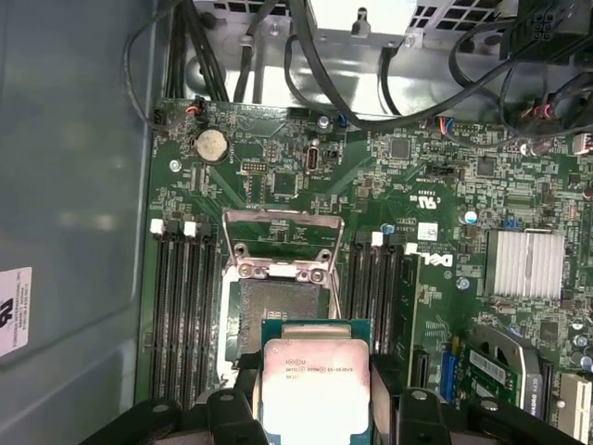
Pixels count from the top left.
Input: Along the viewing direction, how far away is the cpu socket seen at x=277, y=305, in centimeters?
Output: 23.9 cm
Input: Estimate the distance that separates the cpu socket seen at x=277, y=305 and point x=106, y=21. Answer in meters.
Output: 0.181 m
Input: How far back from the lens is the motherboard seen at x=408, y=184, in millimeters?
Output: 242 mm
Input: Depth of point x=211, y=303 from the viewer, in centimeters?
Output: 24.0 cm
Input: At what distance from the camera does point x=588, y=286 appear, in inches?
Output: 9.6 in
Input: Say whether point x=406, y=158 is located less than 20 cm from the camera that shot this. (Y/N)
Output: N
